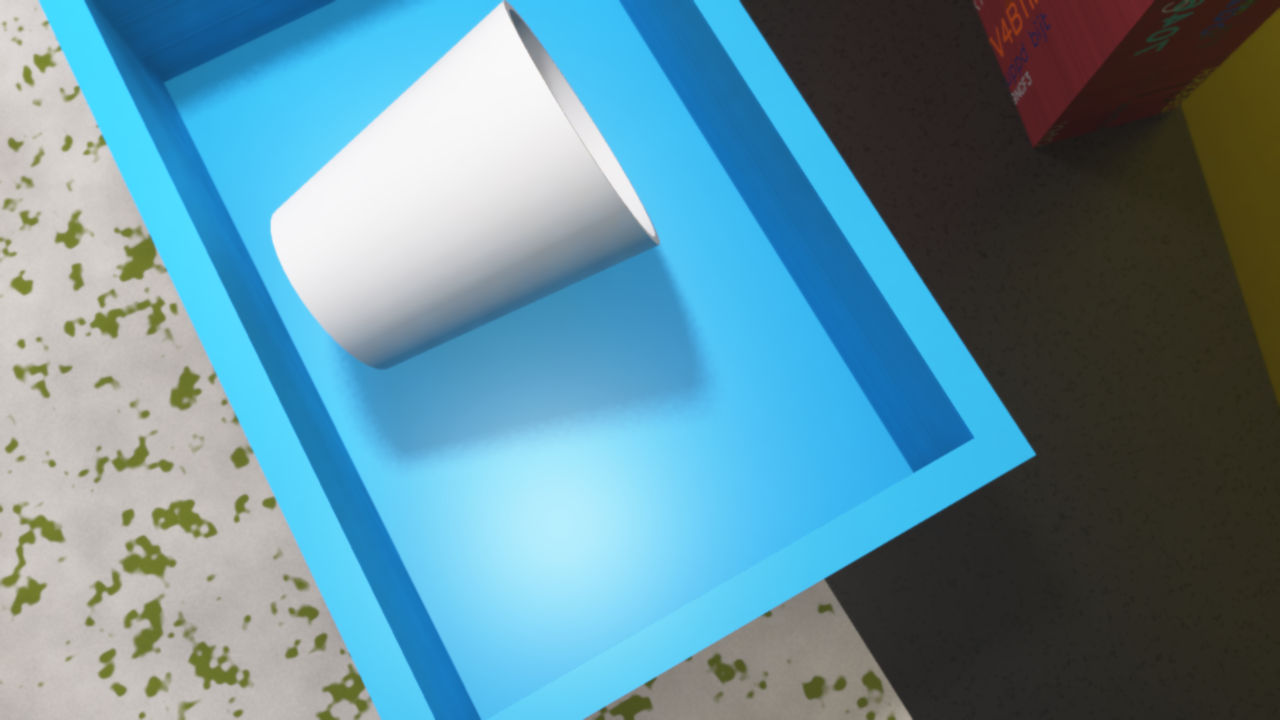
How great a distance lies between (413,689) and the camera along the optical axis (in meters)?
0.300

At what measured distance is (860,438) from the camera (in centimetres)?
39.1

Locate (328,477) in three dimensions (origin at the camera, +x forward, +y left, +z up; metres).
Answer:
(0.331, 0.095, -0.036)

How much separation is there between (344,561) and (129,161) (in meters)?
0.145

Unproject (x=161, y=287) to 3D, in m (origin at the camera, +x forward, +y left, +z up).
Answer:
(0.407, 0.180, 0.027)

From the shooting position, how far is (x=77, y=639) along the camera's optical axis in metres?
0.375

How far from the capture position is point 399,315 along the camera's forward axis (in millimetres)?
331

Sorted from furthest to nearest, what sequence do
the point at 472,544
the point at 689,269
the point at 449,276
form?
the point at 689,269 → the point at 472,544 → the point at 449,276

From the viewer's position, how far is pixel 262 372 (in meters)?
0.322

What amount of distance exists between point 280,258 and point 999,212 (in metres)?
0.265

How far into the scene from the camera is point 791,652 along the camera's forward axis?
0.375 metres

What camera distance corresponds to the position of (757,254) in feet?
1.338

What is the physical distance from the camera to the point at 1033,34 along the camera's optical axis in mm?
398

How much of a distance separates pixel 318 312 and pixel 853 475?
0.632 ft

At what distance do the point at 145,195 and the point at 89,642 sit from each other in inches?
6.26

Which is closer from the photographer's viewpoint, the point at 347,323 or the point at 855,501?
the point at 347,323

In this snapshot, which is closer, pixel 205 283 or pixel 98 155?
pixel 205 283

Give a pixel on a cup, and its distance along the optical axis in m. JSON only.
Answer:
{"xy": [460, 203], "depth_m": 0.313}
